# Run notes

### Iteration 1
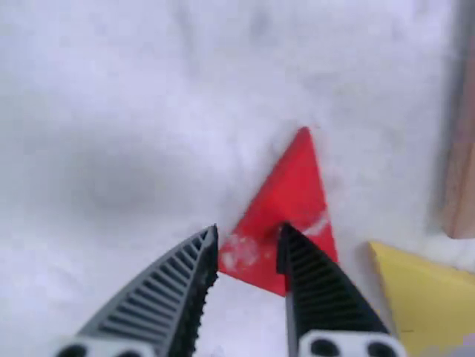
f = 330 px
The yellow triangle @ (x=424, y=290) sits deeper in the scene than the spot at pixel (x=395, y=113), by 3.1 cm.
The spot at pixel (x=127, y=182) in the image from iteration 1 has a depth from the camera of 12.5 cm.
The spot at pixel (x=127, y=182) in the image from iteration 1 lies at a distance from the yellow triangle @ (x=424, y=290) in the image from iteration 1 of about 13.0 cm.

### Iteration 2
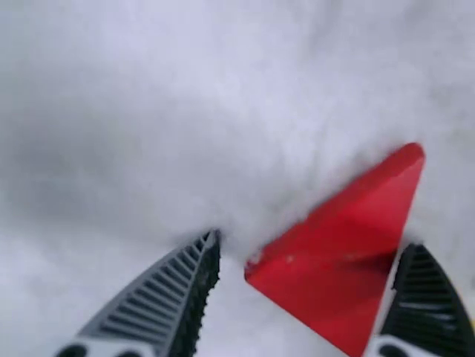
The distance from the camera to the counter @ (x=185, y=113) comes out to 9.3 cm.
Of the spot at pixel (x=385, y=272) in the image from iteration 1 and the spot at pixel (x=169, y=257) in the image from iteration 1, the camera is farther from the spot at pixel (x=385, y=272) in the image from iteration 1.
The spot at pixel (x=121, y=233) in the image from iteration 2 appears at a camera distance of 11.3 cm.
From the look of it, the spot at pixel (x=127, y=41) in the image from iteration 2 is 8.5 cm from the camera.
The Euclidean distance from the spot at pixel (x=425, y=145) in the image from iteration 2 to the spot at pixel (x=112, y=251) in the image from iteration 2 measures 10.6 cm.
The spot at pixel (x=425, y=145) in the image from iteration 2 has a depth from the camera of 9.7 cm.
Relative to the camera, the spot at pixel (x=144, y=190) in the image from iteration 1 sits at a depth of 12.7 cm.
